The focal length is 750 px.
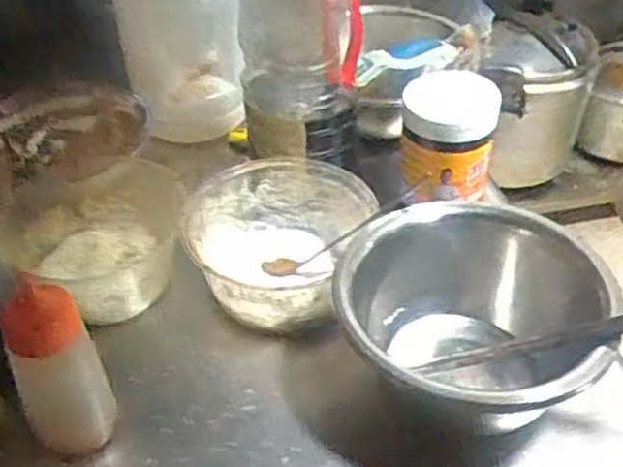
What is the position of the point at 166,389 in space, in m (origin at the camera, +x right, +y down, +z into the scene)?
(-0.117, 0.126, 0.597)

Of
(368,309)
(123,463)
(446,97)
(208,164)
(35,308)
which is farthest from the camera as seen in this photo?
(208,164)

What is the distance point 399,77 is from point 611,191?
1.523m

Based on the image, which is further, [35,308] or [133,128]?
[133,128]

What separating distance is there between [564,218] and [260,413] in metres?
1.757

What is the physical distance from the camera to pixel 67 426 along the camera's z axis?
1.772 feet

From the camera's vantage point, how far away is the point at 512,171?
81.09 inches

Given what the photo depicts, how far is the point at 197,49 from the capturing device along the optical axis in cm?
85.5

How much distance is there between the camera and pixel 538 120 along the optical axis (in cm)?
194.2

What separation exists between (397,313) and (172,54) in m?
0.416

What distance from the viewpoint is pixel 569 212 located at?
2.129 metres

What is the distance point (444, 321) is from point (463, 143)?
16.8cm

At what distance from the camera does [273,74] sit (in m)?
0.728

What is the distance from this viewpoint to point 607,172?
211.5 centimetres

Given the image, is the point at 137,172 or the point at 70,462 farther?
the point at 137,172

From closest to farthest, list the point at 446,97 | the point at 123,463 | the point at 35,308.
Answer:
the point at 35,308 → the point at 123,463 → the point at 446,97

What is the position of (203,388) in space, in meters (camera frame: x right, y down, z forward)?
(-0.087, 0.125, 0.601)

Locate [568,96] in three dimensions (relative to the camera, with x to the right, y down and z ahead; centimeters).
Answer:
(65.6, -35.1, 194.1)

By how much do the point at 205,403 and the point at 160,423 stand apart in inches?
1.55

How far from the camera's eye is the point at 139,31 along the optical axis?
81.2cm

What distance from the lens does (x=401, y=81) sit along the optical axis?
77.6 cm

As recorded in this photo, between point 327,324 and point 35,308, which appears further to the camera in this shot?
point 327,324

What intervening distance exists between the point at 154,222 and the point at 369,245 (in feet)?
0.797
